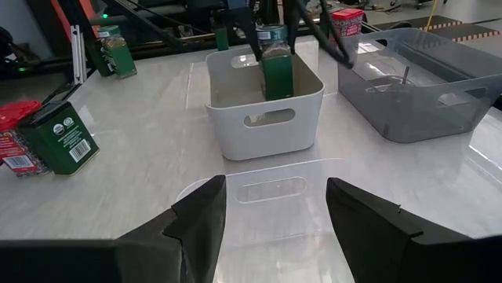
Operator: Say how far the tool tip is from the green tin at pixel column 59, row 140. (in mm)
Robot: 331mm
